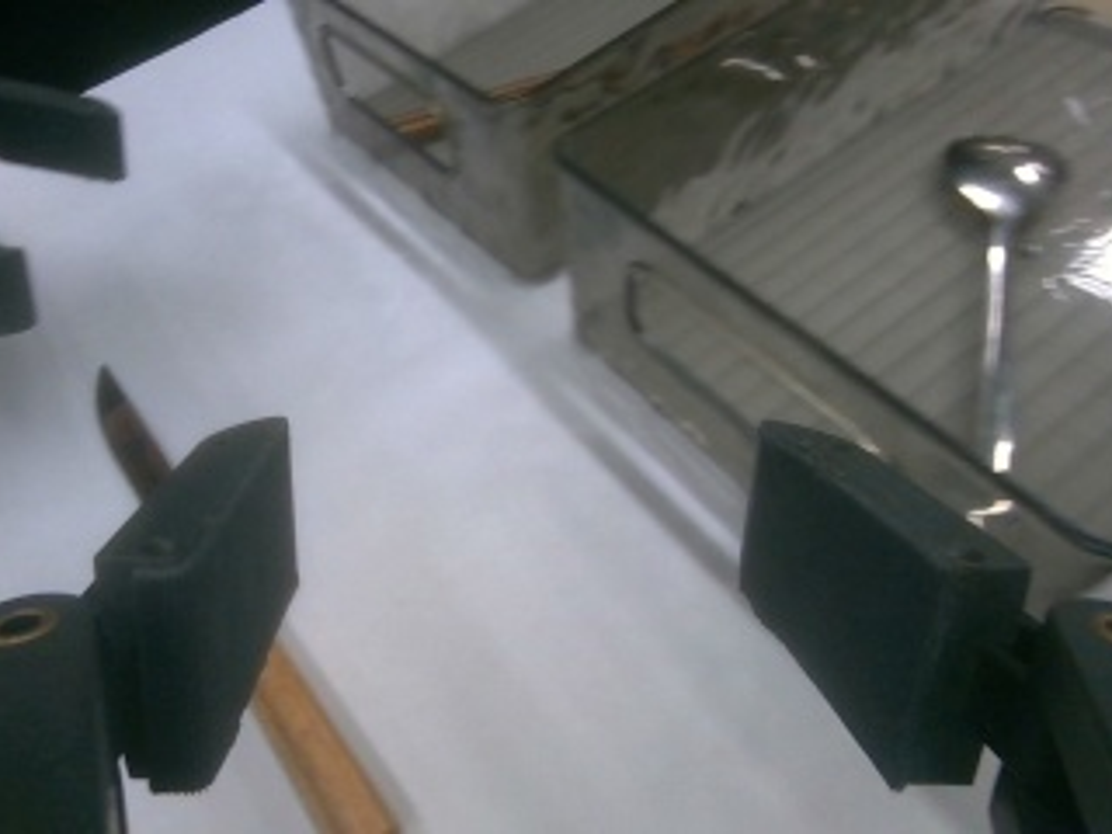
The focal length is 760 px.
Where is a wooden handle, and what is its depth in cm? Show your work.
Pixel: (342, 794)
Opposite edges: (285, 769), (338, 736)
Span in pixels = √((338 − 285)² + (769 − 736)²) = 62 px
True span ≈ 1.6 cm
Depth = focal length × true span / span in pixels = 760 × 1.6 / 62 = 19.6 cm
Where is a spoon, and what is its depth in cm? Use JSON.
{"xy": [1006, 172], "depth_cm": 26.0}
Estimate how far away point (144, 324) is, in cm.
29.9
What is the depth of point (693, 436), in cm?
22.5
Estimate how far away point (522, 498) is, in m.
0.23
